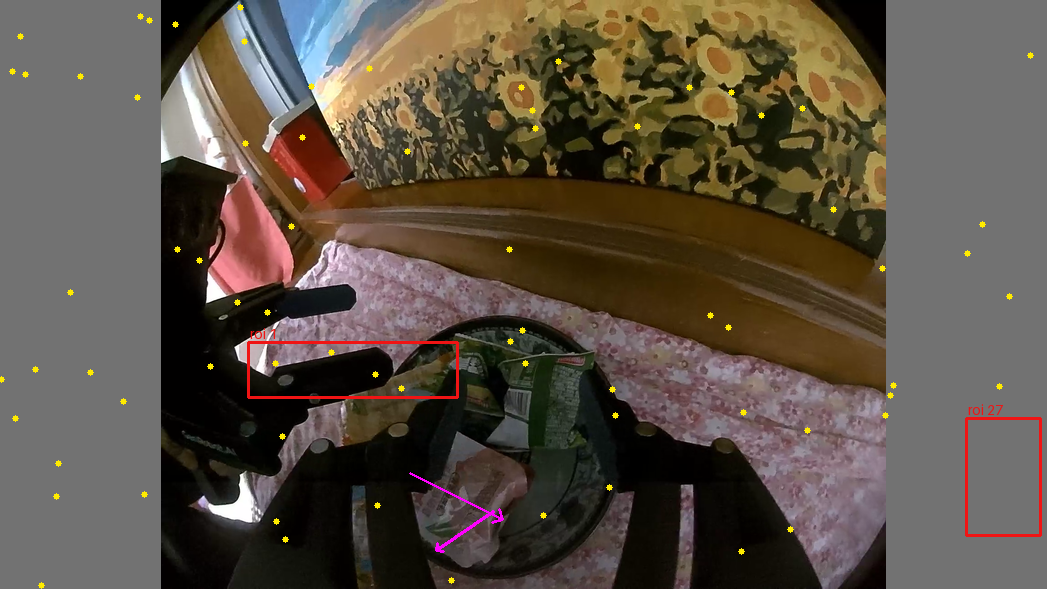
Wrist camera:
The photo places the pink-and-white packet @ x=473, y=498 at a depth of 11.4 centimeters.
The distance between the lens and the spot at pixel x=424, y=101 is 15.1 centimeters.
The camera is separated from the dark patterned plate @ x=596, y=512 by 10.9 centimeters.
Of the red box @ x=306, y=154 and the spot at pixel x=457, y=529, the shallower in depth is the spot at pixel x=457, y=529.
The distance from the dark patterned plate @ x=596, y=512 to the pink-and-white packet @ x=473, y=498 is 6.3 centimeters.
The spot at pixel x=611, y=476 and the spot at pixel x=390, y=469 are 6.1 centimeters apart.
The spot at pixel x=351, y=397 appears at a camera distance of 16.4 centimeters.
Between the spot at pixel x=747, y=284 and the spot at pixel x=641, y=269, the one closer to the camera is the spot at pixel x=747, y=284.
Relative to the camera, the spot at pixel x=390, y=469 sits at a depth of 5.8 centimeters.
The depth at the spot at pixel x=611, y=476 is 6.4 centimeters.
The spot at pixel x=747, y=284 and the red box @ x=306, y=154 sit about 65.7 centimeters from each other.
